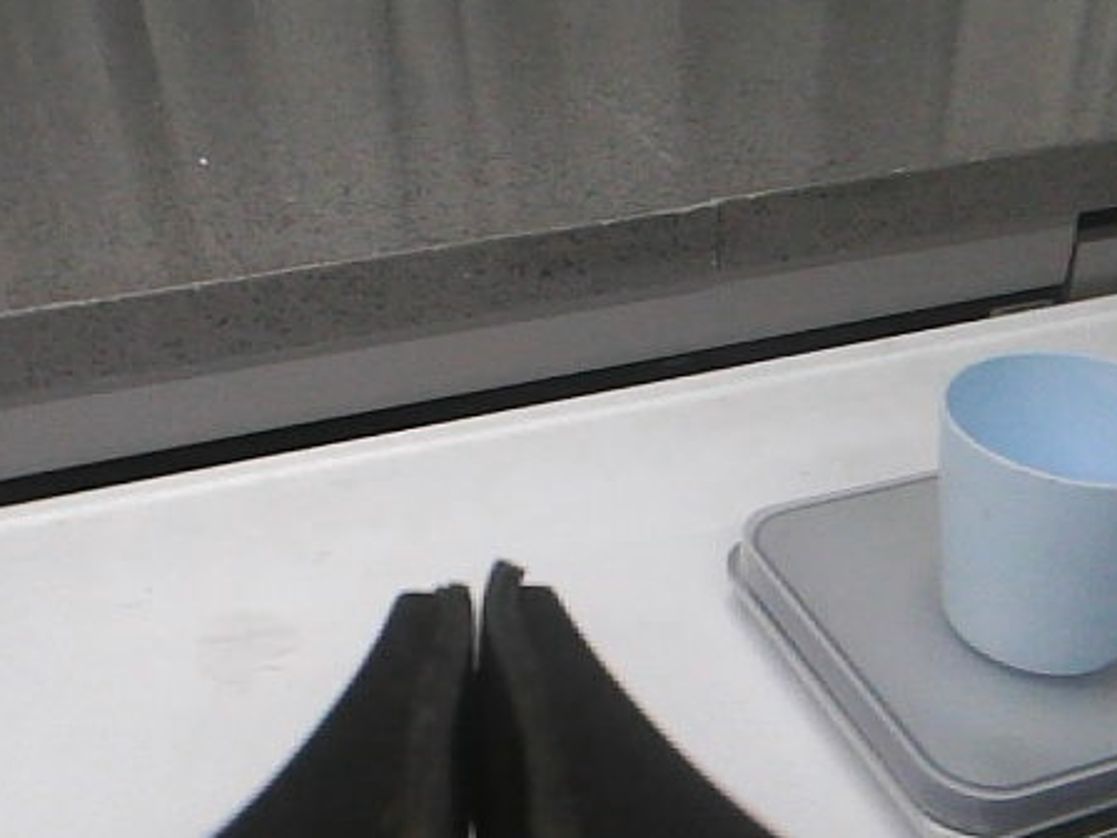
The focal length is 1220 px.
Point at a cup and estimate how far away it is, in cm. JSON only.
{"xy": [1078, 455], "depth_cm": 39.7}
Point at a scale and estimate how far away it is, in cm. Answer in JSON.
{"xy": [1095, 804], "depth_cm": 36.1}
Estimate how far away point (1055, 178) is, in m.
0.625
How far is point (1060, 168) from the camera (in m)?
0.622
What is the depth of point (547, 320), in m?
0.599
